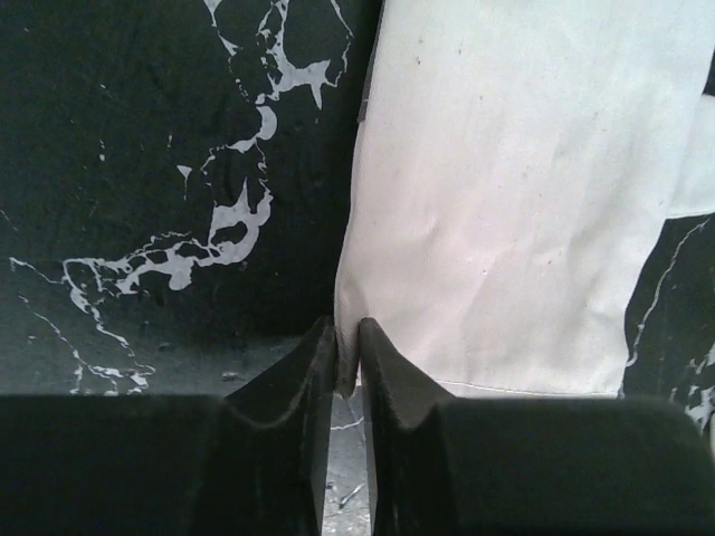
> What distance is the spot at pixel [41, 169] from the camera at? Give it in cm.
Around 11.9 centimetres.
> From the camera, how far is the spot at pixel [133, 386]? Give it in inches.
5.4 inches from the camera.
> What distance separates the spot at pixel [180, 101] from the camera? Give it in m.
I'd estimate 0.126 metres.
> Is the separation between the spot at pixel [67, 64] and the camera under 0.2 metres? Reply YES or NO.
YES
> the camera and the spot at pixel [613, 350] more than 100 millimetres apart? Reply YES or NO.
YES
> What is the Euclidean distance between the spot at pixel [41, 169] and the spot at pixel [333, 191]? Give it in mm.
About 84 millimetres apart.
